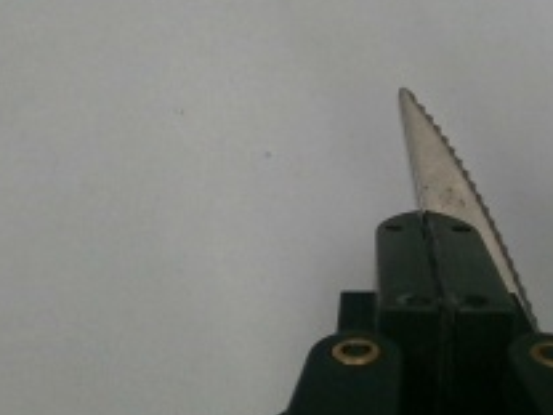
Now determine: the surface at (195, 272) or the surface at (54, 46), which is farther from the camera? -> I'd go with the surface at (54, 46).
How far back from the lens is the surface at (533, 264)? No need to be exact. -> The camera is 4 inches from the surface at (533, 264).
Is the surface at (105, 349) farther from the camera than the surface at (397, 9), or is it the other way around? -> The surface at (397, 9) is farther.
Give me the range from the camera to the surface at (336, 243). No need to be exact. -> Depth: 5 inches.
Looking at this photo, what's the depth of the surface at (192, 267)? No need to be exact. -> 5 inches or so.
